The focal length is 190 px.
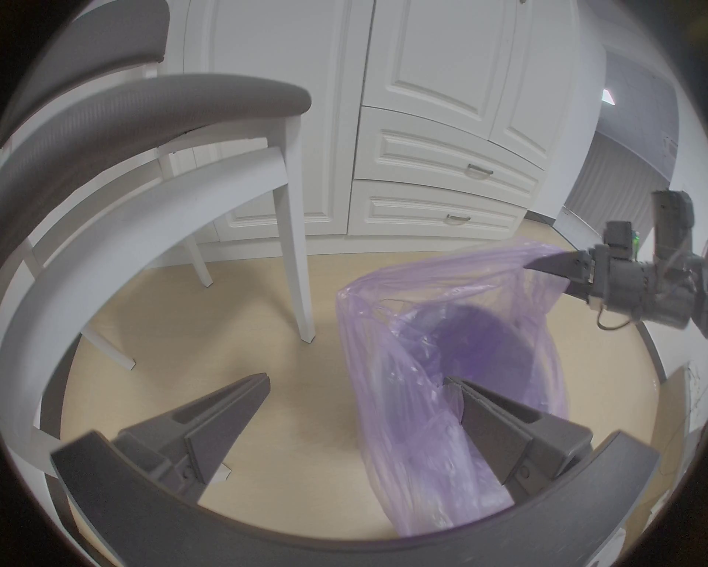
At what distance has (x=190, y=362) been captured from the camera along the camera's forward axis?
0.345m

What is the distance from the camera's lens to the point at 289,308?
1.605 ft

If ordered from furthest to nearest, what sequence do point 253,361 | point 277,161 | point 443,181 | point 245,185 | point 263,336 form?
point 443,181
point 263,336
point 253,361
point 277,161
point 245,185

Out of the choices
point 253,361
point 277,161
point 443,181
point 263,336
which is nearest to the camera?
point 277,161

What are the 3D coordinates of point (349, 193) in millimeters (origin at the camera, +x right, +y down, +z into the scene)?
(-13, -250, 496)

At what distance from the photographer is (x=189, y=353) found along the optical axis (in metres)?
0.358

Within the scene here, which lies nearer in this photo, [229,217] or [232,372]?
[232,372]

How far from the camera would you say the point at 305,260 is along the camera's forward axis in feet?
0.888

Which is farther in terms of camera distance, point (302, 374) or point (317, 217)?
point (317, 217)

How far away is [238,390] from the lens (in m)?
0.069

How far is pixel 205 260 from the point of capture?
1.824ft

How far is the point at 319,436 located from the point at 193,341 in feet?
1.226

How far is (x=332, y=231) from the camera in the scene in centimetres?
58.1

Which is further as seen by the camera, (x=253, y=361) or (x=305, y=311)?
(x=253, y=361)

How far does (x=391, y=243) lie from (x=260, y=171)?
57.0 centimetres

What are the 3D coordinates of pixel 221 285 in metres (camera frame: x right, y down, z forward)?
(-0.401, 0.005, 0.509)

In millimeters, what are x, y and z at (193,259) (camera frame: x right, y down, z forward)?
(-436, -66, 422)

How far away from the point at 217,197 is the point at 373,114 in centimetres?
43.1

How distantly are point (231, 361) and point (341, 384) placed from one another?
9.93 inches

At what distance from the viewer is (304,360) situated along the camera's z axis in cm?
39.7

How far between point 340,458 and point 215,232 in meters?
0.648

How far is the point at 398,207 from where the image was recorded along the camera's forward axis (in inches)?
21.91

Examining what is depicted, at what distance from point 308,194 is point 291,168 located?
13.31 inches
